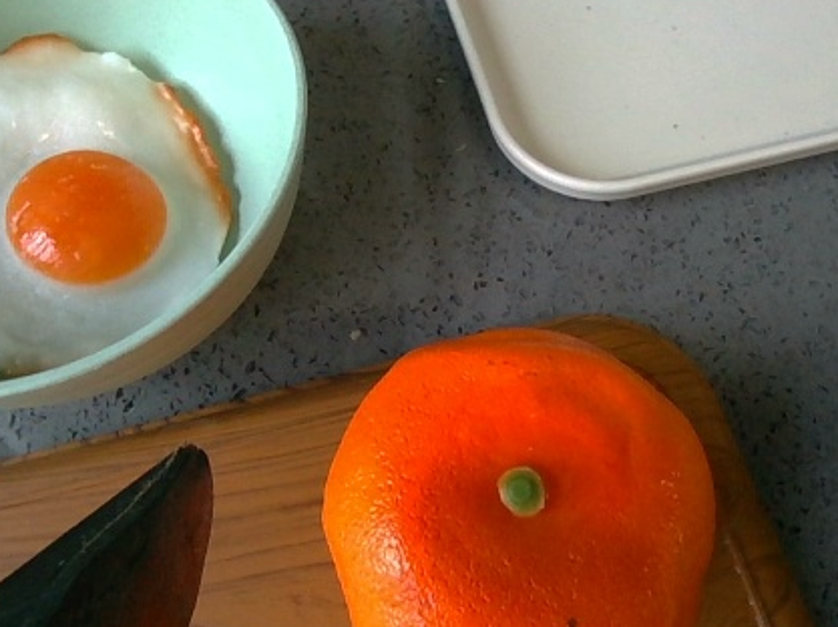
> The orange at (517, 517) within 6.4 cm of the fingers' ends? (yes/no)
Yes.
